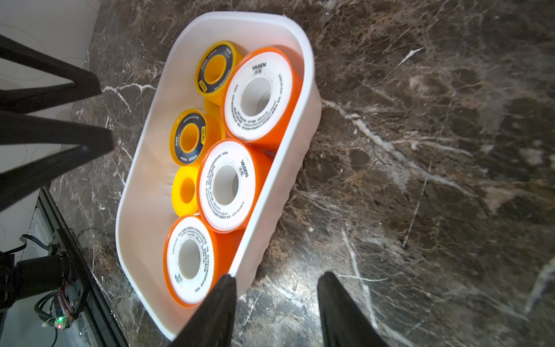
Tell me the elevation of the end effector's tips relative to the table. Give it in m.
0.085 m.
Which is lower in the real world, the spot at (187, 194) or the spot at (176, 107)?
The spot at (187, 194).
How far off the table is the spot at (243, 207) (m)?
0.056 m.
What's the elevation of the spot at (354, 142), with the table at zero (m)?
0.000 m.
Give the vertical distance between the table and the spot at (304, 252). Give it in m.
0.000 m.
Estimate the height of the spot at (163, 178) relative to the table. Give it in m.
0.034 m.
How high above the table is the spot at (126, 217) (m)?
0.060 m.
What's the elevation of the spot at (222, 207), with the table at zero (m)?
0.053 m.
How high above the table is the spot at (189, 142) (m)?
0.041 m.
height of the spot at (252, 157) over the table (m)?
0.056 m.
